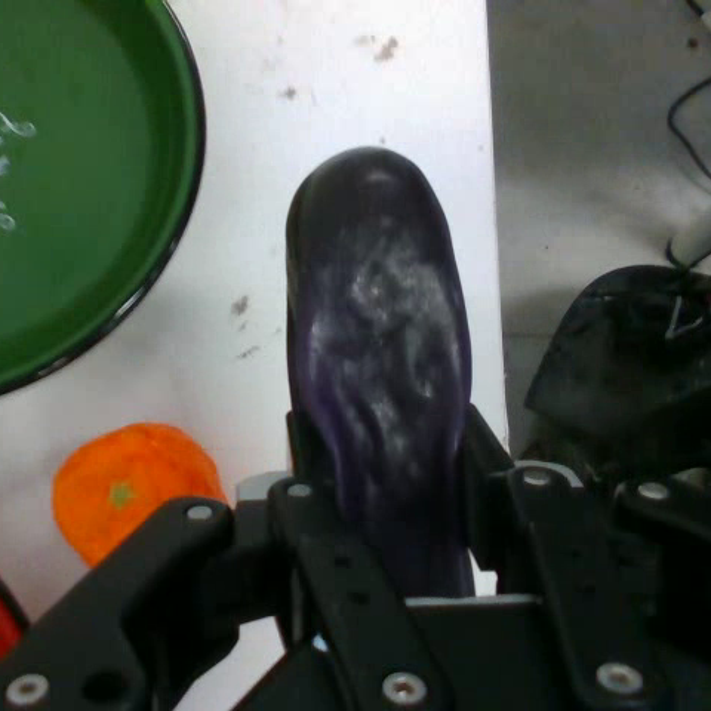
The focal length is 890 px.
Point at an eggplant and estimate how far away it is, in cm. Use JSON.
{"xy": [379, 336], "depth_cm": 17.9}
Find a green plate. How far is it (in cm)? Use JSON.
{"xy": [37, 221], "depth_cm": 38.7}
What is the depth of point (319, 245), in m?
0.18
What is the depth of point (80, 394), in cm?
36.2
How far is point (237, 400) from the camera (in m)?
0.36
